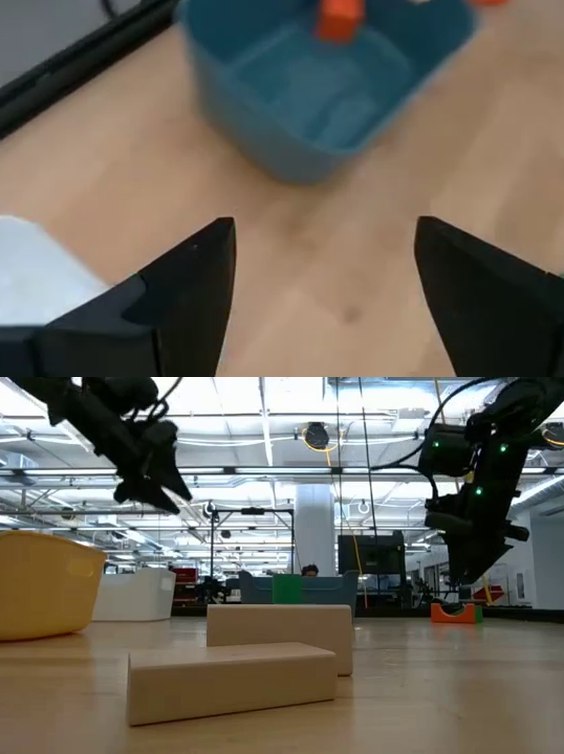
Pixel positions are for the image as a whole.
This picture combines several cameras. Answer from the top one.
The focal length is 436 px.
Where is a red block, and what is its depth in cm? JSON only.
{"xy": [341, 14], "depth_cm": 35.9}
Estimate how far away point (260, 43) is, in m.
0.358
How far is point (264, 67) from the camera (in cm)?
35.2
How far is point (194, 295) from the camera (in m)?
0.072
